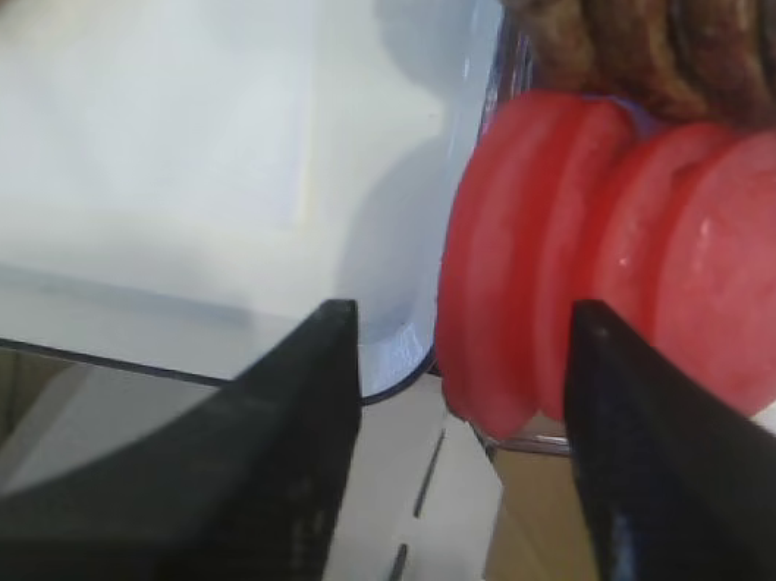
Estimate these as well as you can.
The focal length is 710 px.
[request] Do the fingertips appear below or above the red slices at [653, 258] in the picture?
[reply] below
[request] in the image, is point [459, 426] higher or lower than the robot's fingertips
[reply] lower
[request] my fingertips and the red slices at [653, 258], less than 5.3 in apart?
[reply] yes
